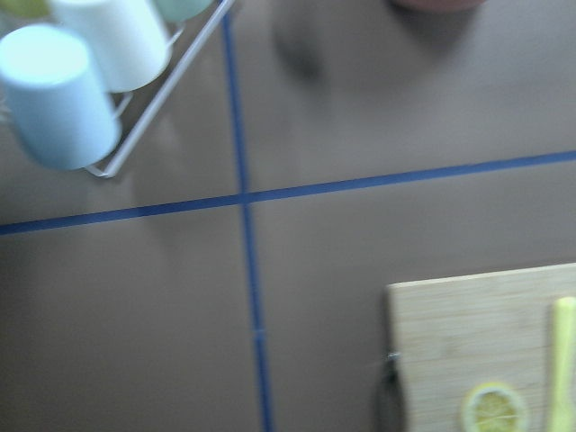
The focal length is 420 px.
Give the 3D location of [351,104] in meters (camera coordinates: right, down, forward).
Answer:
(0.064, -0.116, 0.429)

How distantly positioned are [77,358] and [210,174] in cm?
22.3

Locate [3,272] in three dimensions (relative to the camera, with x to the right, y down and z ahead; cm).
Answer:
(-28.4, 5.4, 41.4)

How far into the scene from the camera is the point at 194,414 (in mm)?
406

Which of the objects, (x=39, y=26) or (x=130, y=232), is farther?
(x=130, y=232)

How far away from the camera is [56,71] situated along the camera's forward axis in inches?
11.06

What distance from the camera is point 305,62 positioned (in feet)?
1.414

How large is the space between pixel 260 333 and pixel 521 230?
28.1 cm

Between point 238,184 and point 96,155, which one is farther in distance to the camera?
point 238,184

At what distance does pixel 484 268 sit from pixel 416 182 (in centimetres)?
11.0

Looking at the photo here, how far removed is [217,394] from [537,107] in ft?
1.424

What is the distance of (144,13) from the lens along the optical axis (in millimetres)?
303

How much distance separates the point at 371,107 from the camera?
0.429m

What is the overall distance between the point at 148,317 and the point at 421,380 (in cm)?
27.1

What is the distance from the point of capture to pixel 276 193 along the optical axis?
0.422m

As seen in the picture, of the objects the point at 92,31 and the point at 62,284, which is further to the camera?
the point at 62,284

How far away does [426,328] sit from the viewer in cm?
39.9

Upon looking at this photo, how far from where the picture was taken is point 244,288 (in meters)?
0.415

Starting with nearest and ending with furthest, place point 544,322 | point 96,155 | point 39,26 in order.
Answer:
point 39,26 → point 96,155 → point 544,322

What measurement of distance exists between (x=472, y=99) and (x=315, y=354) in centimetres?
30.3

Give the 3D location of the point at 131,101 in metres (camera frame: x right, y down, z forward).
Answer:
(-0.159, -0.119, 0.426)

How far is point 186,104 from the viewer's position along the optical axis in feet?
1.402

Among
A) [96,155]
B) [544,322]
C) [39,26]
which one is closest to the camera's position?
[39,26]
